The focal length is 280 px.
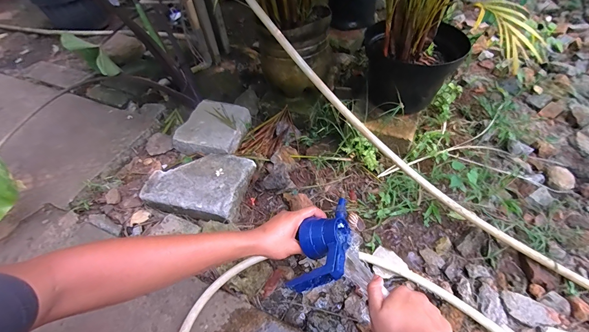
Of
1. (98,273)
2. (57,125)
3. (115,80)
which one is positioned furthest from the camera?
(115,80)

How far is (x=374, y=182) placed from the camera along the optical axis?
2.597ft

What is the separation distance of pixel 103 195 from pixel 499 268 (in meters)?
1.055

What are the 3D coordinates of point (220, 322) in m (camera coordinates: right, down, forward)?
(-0.150, 0.314, 0.559)

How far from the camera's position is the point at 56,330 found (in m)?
0.577

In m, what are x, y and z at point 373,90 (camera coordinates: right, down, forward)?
(0.235, -0.224, 0.823)

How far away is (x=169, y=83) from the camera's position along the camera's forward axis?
1.117 m

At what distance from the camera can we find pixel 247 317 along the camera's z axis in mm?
560

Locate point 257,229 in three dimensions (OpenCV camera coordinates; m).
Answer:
(-0.063, 0.109, 0.473)

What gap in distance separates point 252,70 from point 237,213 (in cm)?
69.7

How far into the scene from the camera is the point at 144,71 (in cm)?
128.2

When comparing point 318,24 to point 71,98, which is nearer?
point 318,24

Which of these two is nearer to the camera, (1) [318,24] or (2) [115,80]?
(1) [318,24]

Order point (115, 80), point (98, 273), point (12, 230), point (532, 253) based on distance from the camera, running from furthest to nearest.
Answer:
point (115, 80) → point (12, 230) → point (532, 253) → point (98, 273)

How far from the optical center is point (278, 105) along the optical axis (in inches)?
38.03

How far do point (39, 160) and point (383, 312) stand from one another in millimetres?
1128

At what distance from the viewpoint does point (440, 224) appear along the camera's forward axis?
2.314 ft

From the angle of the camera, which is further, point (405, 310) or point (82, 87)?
point (82, 87)

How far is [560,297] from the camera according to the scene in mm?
569

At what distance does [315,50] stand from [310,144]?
11.41 inches

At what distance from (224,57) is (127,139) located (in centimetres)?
55.6

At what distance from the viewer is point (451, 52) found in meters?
0.891

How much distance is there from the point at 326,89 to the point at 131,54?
1058 millimetres
